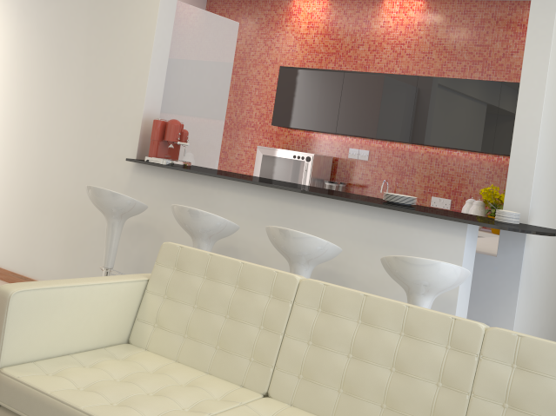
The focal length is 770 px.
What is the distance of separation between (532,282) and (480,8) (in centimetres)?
344

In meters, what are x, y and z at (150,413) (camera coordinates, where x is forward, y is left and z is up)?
(2.86, 0.46, -0.74)

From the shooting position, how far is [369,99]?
775 cm

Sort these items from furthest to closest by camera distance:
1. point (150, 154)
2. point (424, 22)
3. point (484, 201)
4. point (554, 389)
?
1. point (424, 22)
2. point (484, 201)
3. point (150, 154)
4. point (554, 389)

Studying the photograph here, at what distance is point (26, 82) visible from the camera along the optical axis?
645cm

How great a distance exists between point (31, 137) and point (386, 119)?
11.2 feet

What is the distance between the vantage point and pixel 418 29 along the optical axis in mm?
7841

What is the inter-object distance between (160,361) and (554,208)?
3.07 meters

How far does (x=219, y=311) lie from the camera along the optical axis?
3445 millimetres

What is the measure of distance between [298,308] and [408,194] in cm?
483

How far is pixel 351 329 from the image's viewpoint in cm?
312

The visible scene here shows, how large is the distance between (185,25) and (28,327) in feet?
12.0

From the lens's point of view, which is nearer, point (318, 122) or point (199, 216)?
point (199, 216)

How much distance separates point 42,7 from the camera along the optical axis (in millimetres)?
6371

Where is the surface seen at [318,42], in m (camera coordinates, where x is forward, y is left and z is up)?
(8.48, -0.45, 1.85)

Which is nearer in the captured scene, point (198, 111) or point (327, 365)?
point (327, 365)

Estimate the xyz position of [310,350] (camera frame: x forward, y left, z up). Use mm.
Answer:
(3184, -126, -564)

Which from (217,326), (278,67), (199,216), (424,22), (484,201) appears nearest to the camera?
(217,326)

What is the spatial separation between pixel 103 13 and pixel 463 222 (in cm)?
336

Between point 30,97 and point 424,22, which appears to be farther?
point 424,22

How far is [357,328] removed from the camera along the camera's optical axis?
311cm

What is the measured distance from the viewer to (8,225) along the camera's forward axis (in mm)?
6511

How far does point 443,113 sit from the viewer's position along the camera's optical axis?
7333 mm
